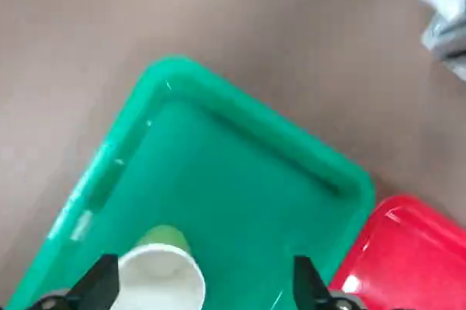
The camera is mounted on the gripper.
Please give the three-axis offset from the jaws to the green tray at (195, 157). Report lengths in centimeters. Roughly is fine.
left: 2; up: 4; forward: 16
